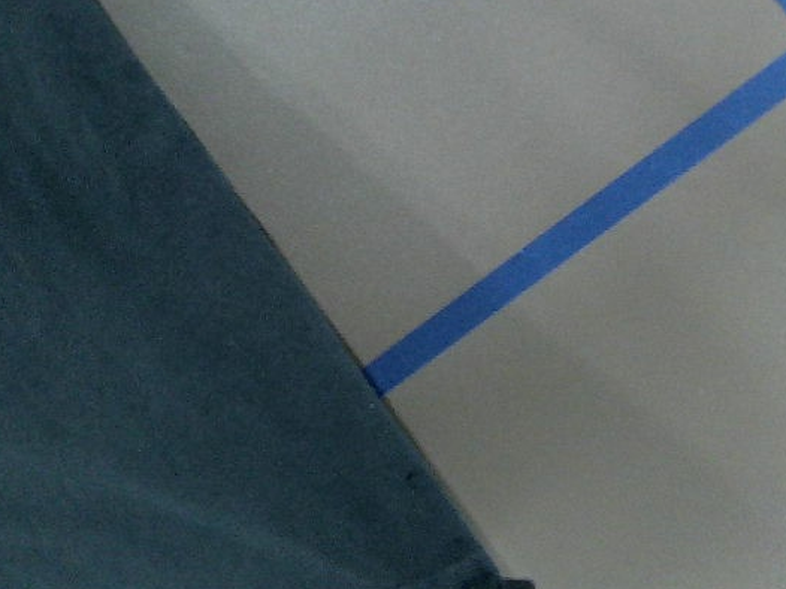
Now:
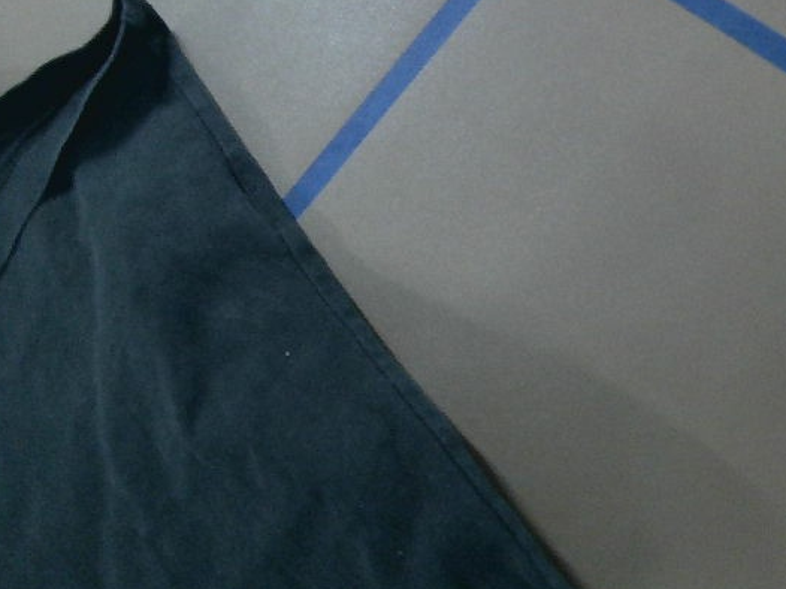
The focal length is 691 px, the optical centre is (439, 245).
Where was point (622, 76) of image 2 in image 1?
out of view
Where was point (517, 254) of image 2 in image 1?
out of view
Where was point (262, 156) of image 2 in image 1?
out of view
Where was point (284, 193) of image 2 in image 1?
out of view
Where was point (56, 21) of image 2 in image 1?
out of view
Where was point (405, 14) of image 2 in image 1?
out of view
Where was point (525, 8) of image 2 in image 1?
out of view
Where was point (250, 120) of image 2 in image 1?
out of view
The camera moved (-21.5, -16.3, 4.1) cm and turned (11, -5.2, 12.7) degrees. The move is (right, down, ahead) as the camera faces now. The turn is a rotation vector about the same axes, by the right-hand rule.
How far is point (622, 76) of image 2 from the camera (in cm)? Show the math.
In image 1: out of view, so can't triangulate
Estimated depth ≈ 23.7 cm
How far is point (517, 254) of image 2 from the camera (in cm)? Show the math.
In image 1: out of view, so can't triangulate
Estimated depth ≈ 23.5 cm
